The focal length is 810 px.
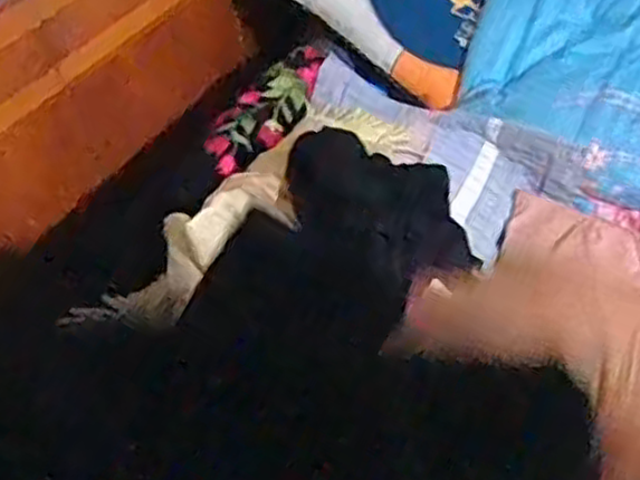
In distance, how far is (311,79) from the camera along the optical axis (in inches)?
48.69

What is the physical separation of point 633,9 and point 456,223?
46.0cm

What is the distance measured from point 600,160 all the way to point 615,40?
0.204 metres

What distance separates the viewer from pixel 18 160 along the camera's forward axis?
1059 millimetres

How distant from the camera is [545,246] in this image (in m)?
1.097

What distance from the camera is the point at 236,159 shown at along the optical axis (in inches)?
44.71

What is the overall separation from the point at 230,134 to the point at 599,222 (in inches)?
20.91

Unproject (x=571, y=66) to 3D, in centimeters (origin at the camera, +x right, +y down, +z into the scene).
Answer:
(38.4, -26.5, 119.4)

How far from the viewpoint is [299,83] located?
1.229 meters

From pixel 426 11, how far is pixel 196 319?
2.097 feet

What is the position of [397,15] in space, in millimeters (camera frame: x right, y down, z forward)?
(123, -358, 1267)

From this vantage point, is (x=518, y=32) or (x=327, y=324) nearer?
(x=327, y=324)

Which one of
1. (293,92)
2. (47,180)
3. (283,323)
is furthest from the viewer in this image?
(293,92)

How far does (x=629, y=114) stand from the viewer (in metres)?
1.115

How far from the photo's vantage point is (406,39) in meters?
1.274

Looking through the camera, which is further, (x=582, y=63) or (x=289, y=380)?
(x=582, y=63)

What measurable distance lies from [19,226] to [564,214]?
721mm

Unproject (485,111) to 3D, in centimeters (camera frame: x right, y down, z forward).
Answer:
(25.4, -19.8, 121.8)

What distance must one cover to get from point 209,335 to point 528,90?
23.86 inches

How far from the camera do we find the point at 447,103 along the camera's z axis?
1.271m

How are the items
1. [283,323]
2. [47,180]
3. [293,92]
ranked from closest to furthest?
[283,323] < [47,180] < [293,92]

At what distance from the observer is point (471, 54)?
128.4cm

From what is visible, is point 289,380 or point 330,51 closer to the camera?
point 289,380
